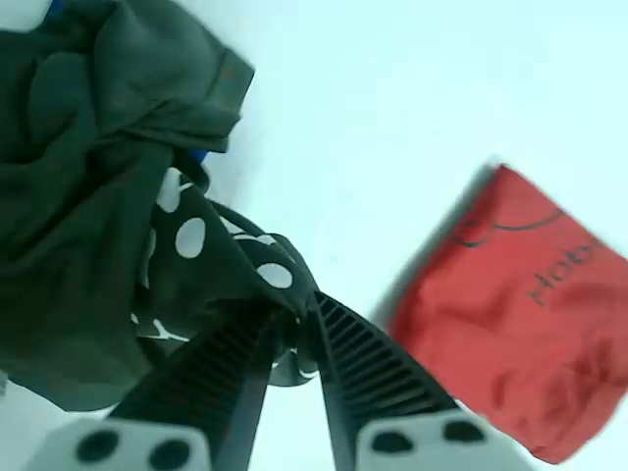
<question>Would you say the folded red shirt at (510,294) lies more than 5 inches from where the camera is?</question>
<answer>yes</answer>
<question>Does the camera see the point at (441,413) at a greater distance than the bench at (392,99)?</question>
<answer>no</answer>
<question>In terms of distance to the camera, which is greater: the point at (561,222) or the point at (366,392)? Use a full sentence.</question>
<answer>Between the point at (561,222) and the point at (366,392), the greater distance from the camera belongs to the point at (561,222).</answer>
<question>Camera-to-point at (343,45) range? Use a full sentence.</question>
<answer>The camera sees the point at (343,45) at a depth of 10.4 inches.</answer>
<question>In this picture, how far from the camera is the point at (329,155)? Use a full sentence.</question>
<answer>The point at (329,155) lies at roughly 10.6 inches from the camera.</answer>
<question>How far from the camera would you say the point at (260,198) is? Use a full sentence.</question>
<answer>The camera sees the point at (260,198) at a depth of 10.5 inches.</answer>
<question>Find the depth of the point at (464,401). Use a full sentence.</question>
<answer>The point at (464,401) is at a depth of 11.0 inches.</answer>
<question>Compute the norm of the vector from the folded red shirt at (510,294) to the point at (464,401). Use a full sentence.</question>
<answer>As the crow flies, the folded red shirt at (510,294) to the point at (464,401) is 2.9 inches.</answer>
